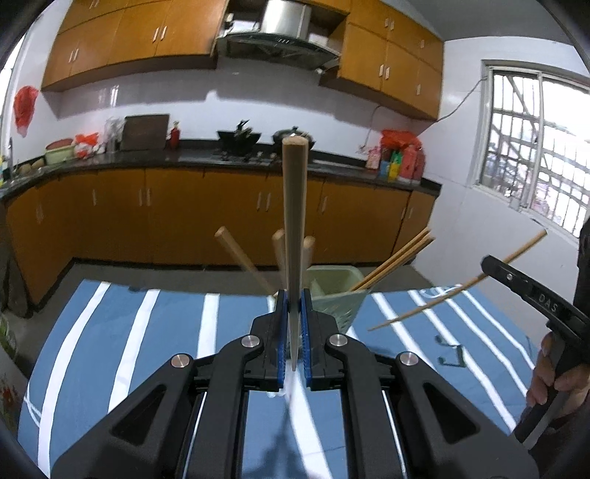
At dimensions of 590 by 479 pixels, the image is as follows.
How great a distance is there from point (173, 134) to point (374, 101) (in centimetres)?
176.2

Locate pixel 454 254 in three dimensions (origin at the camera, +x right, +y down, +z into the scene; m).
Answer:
(1.364, 0.131, 1.593)

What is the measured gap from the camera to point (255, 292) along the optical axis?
55.72 inches

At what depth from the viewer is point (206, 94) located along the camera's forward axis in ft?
4.702

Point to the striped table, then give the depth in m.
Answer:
(148,332), 0.311 m

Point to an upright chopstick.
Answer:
(294, 228)

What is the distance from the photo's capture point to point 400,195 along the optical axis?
65.01 inches

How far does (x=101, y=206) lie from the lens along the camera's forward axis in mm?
1065

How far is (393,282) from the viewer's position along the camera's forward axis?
5.769ft

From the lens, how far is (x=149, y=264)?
1419 mm

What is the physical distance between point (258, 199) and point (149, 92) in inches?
52.54

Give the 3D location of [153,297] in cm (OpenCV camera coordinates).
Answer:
(-28.2, 11.8, 38.6)

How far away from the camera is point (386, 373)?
63 millimetres

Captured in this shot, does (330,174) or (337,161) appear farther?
(337,161)

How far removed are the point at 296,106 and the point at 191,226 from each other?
49.61 inches

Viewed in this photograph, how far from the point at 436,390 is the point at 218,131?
1583mm

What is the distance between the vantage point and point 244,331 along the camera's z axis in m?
0.373

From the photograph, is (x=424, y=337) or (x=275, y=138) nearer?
(x=424, y=337)
